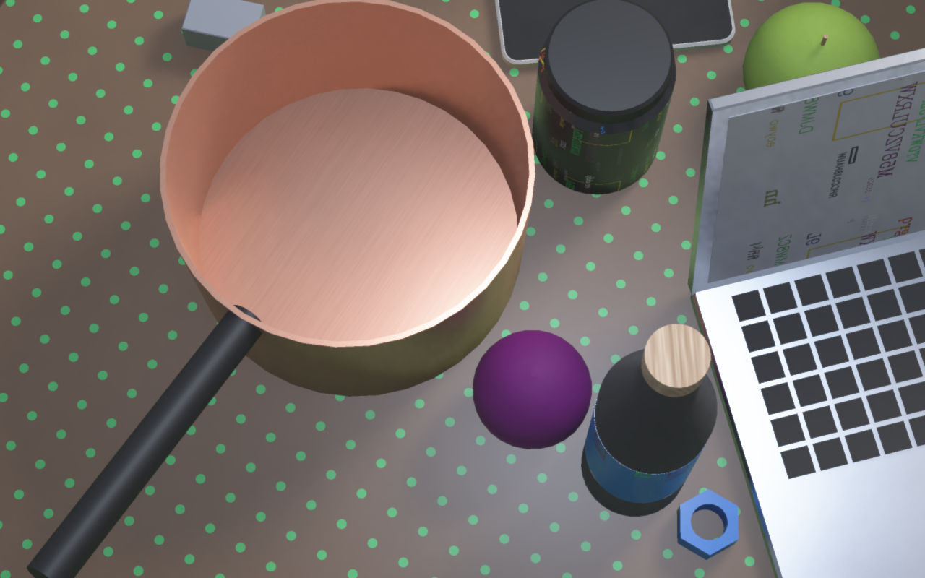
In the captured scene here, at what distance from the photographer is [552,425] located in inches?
40.55

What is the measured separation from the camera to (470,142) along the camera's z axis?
3.715 ft

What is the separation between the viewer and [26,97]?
114.6 cm

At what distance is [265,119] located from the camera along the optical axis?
113.7cm

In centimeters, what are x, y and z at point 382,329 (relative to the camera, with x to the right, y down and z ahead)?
(-4.6, 2.4, 109.7)

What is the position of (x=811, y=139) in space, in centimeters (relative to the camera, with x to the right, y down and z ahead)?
(18.0, -7.7, 97.8)

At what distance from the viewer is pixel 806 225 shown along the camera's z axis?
1057 mm

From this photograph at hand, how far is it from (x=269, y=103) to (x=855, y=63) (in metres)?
0.342

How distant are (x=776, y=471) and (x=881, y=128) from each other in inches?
8.09

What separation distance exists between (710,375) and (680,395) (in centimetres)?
23.0

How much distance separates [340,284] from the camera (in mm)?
1105

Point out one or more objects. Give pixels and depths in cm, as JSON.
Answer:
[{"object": "nut", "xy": [718, 508], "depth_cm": 105.5}, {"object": "bottle", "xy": [650, 423], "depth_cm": 90.9}]

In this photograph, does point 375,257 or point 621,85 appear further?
point 375,257

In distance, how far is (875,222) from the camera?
1.074m

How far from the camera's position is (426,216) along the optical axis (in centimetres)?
111.8

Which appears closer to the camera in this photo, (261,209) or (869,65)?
(869,65)

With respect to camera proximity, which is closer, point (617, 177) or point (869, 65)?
point (869, 65)

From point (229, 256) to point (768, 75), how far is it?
33.0cm
